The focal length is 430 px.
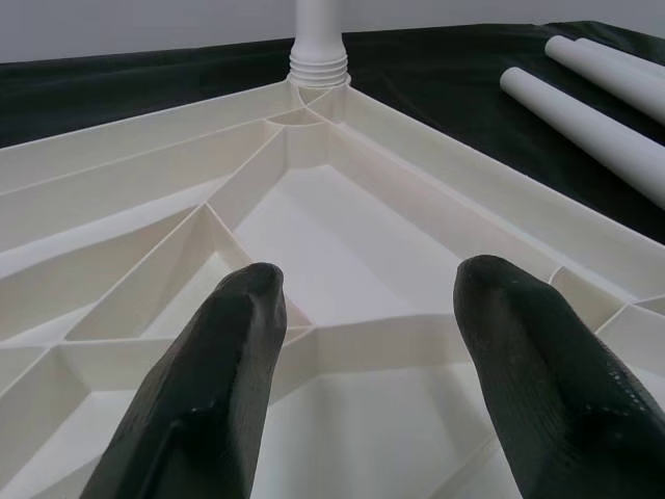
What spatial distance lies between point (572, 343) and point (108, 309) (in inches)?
5.94

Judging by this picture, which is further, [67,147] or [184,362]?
[67,147]

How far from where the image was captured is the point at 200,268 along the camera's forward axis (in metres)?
0.204

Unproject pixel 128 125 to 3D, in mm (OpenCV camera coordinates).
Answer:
(-116, -69, 237)

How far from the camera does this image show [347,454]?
143 mm

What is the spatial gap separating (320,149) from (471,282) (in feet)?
0.705

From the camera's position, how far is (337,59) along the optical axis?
1.012 ft

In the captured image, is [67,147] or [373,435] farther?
[67,147]

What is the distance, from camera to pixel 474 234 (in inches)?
8.67

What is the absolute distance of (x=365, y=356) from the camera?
164 millimetres

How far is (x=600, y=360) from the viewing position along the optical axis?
0.199 ft

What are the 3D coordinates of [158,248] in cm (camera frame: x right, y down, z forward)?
(-7.3, 0.0, 17.4)

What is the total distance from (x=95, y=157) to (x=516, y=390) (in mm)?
240

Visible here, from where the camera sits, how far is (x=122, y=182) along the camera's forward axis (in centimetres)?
23.4

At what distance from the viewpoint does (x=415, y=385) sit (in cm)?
16.2

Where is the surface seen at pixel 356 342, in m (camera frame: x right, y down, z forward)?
(0.008, 0.035, 0.160)

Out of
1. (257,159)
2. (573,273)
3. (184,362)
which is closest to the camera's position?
(184,362)

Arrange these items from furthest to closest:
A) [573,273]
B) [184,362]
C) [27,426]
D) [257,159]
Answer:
1. [257,159]
2. [573,273]
3. [27,426]
4. [184,362]

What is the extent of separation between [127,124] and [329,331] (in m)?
0.172

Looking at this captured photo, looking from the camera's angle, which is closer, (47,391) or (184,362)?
(184,362)

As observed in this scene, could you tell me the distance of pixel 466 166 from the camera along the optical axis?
0.837 ft

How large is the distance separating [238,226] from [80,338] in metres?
0.107

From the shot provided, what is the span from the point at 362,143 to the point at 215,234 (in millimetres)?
113
